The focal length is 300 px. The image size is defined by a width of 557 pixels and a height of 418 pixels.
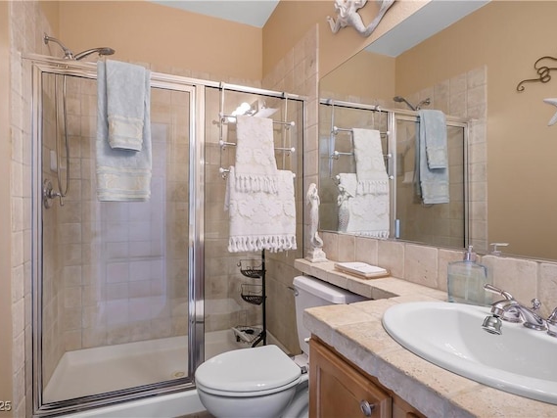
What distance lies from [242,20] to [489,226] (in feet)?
8.34

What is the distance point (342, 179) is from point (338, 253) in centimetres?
42

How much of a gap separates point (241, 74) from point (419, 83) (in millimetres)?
1826

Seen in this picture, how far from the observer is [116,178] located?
1.52 meters

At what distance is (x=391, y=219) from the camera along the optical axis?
1.40m

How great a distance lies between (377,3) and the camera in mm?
1449

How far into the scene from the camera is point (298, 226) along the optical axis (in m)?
2.10

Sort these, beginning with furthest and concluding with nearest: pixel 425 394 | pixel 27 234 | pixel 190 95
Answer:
pixel 190 95, pixel 27 234, pixel 425 394

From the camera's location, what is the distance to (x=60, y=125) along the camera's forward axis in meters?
1.81

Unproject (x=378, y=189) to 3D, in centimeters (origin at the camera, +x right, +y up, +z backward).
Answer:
(49, 10, -150)

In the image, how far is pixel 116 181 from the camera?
152 cm

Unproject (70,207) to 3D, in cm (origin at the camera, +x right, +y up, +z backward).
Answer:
(-143, 1, -201)

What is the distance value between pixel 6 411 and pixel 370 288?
1598 millimetres

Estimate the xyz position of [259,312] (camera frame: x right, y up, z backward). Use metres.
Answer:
(-0.14, -0.78, -2.25)

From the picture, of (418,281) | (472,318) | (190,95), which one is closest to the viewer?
(472,318)

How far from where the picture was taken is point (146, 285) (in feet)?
7.22

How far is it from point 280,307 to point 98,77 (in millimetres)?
1776

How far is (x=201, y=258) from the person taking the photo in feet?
5.94

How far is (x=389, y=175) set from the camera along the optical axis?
143 cm

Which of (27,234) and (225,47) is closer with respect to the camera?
(27,234)

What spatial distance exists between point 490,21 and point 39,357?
2.42 meters

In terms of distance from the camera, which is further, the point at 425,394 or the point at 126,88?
the point at 126,88

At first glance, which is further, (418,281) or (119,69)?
(119,69)
